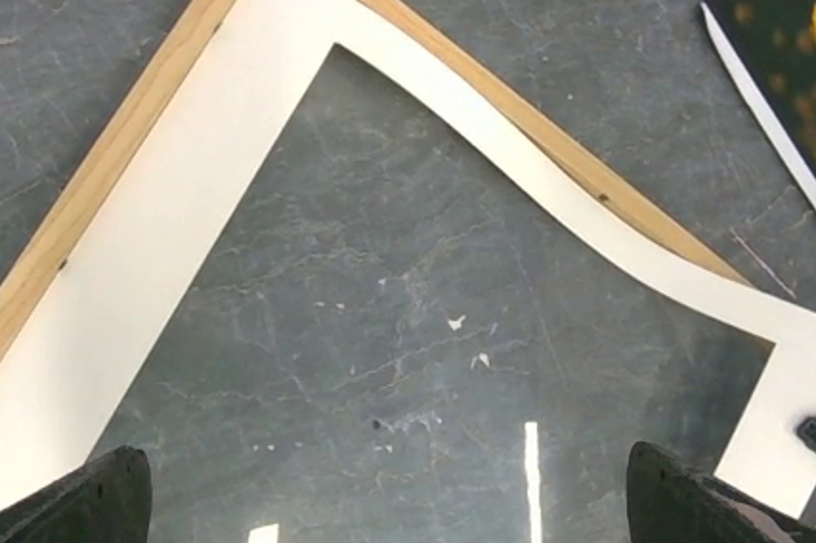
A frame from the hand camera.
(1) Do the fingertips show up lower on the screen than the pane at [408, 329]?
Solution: Yes.
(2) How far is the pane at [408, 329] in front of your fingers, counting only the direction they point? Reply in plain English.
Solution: The pane at [408, 329] lies ahead of the gripper tips, along the gripper axis, by 20.2 cm.
